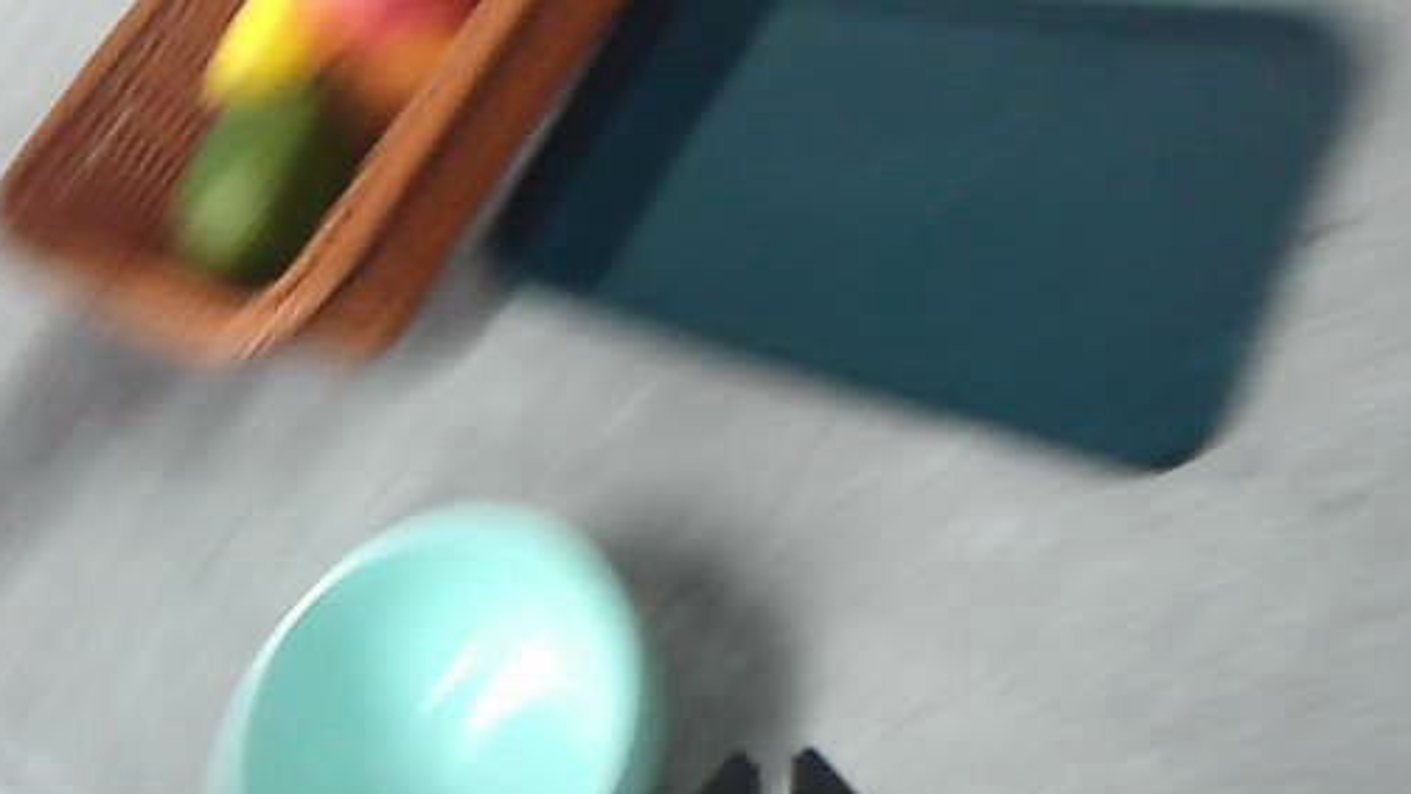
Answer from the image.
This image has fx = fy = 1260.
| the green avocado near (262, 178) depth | 44.8cm. |
